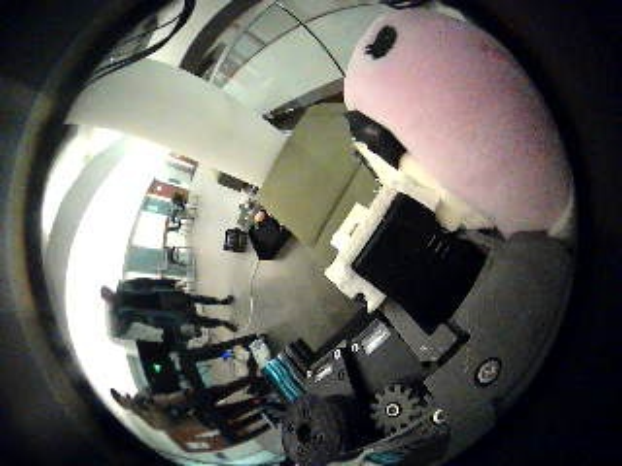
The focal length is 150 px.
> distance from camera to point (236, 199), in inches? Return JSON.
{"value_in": 89.4}
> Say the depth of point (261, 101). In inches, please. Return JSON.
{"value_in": 101.1}
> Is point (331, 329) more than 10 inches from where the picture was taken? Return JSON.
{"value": true}
